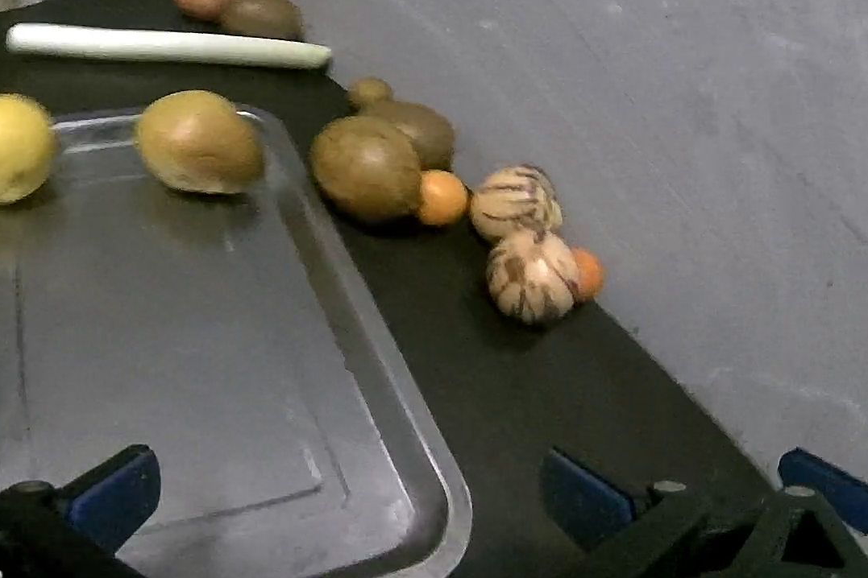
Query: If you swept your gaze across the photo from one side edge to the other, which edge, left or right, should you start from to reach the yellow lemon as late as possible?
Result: right
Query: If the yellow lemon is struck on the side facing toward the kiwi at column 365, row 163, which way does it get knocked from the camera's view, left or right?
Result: left
